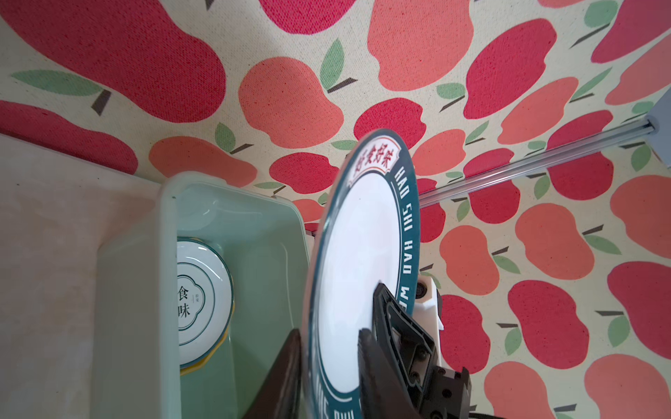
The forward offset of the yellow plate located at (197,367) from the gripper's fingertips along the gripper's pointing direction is 16 cm.
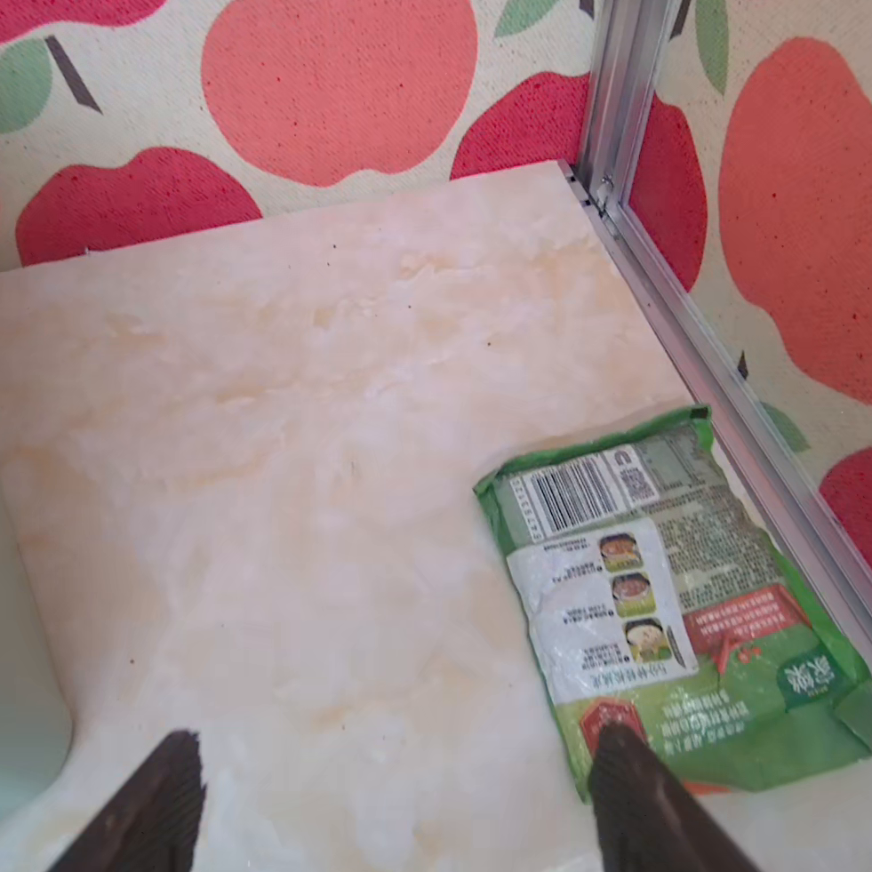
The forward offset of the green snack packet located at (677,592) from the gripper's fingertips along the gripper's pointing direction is 13 cm.
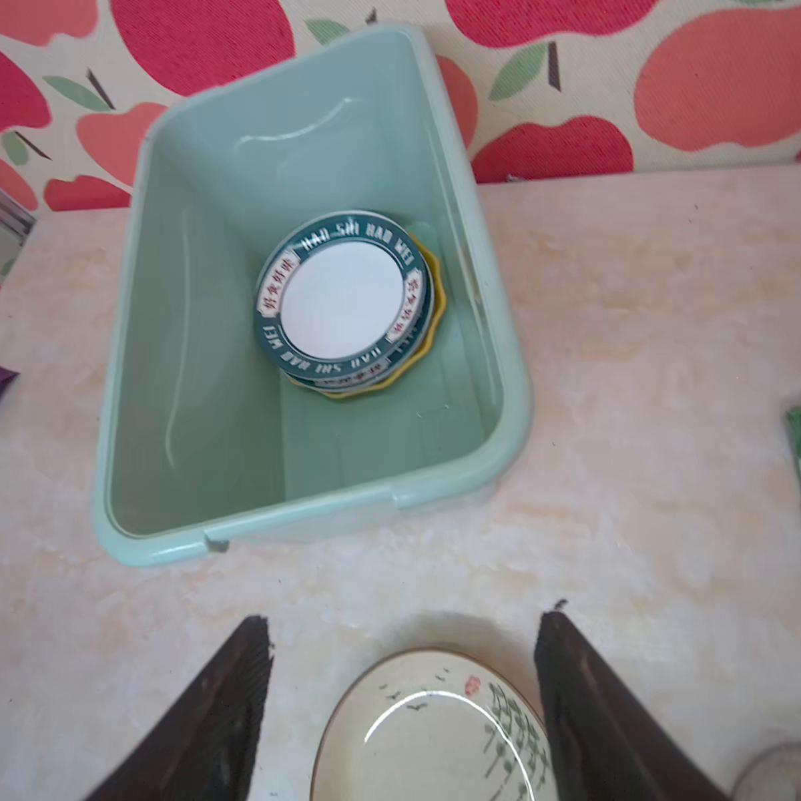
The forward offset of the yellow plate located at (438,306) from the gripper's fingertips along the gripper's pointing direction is 36 cm.
